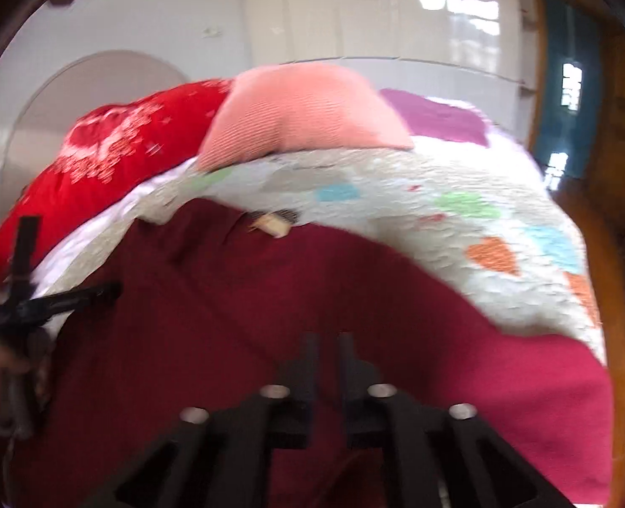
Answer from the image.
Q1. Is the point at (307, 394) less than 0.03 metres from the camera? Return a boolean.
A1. False

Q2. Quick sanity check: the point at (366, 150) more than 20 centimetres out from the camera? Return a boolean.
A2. True

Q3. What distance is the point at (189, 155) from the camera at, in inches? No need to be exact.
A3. About 24 inches

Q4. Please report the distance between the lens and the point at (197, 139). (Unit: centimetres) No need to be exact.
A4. About 58 centimetres

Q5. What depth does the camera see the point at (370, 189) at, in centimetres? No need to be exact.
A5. About 34 centimetres

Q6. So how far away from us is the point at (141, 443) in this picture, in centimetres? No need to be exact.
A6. About 12 centimetres

